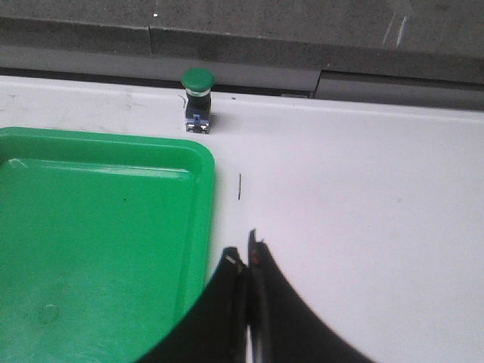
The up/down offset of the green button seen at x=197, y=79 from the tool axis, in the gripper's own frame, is 0.021 m up.
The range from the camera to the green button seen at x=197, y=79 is 0.427 m.
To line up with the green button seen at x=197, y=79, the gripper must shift left.
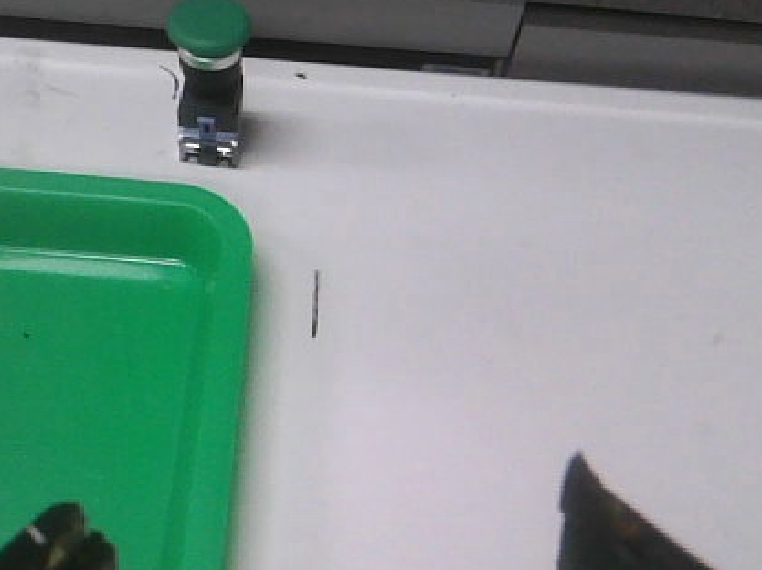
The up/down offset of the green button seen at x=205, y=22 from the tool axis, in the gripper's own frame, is 0.052 m up.
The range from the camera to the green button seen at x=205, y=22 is 0.403 m.
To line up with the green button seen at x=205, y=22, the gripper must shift left.
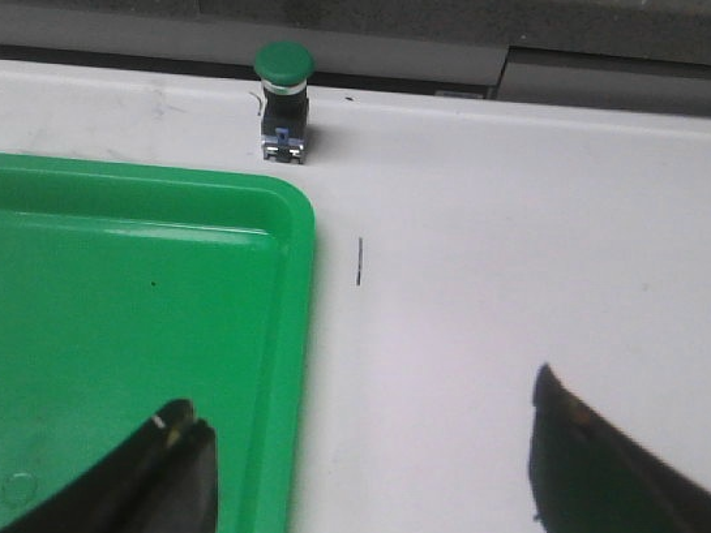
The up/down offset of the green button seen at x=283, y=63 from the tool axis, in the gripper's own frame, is 0.049 m up.
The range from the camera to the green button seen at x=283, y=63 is 0.405 m.
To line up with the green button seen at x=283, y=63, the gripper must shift left.
